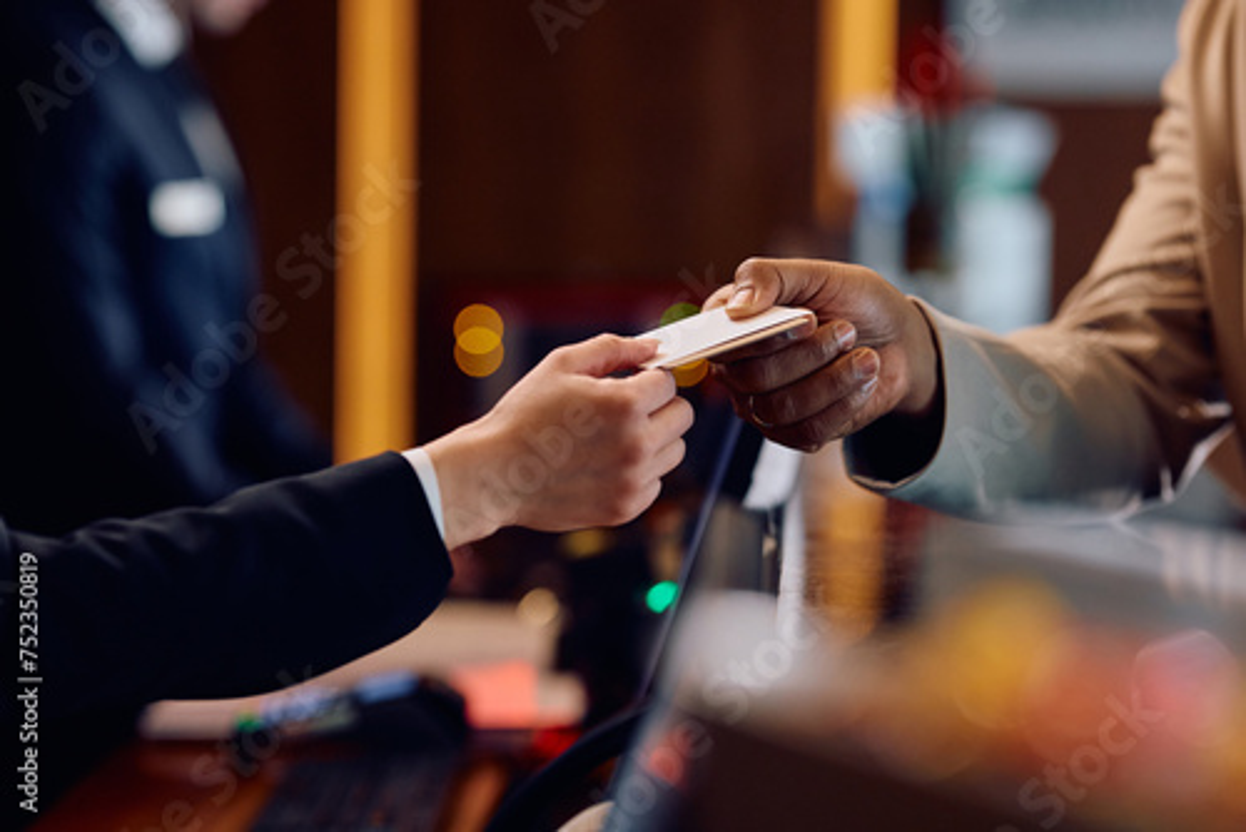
The distance from the camera to the white shirt cuff is 92.5 centimetres.
